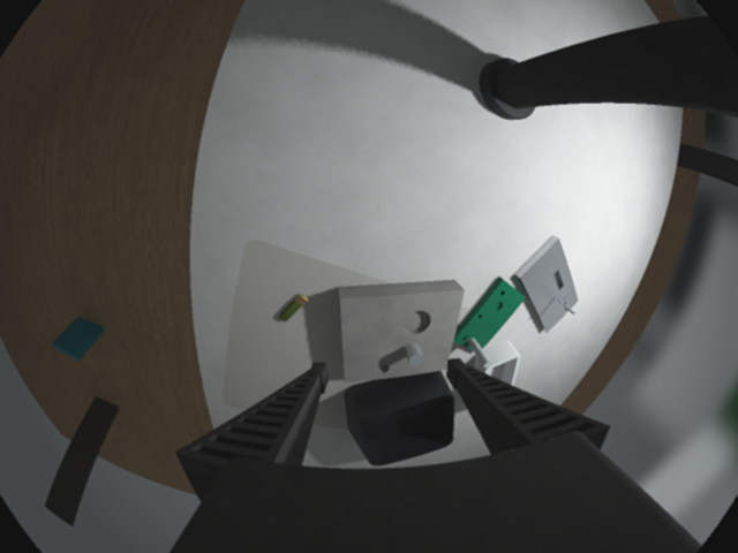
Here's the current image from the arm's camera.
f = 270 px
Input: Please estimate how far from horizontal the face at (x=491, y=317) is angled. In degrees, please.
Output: 0
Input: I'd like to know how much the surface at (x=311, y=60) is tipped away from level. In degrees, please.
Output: 0
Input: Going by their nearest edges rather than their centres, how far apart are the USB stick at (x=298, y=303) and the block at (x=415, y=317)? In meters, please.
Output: 0.043
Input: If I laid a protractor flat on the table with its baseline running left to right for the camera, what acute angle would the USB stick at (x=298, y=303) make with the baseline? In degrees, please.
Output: 43
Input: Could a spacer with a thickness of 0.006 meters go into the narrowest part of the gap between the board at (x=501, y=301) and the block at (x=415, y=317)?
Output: yes
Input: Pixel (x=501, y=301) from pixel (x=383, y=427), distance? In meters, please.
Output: 0.372
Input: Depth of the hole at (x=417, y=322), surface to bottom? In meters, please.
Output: 0.010
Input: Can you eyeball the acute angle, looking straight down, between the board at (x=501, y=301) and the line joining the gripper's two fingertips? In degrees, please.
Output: 56
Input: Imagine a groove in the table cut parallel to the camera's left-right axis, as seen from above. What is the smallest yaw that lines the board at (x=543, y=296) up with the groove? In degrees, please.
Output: 47
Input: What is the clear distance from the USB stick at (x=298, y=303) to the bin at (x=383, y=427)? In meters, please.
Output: 0.180
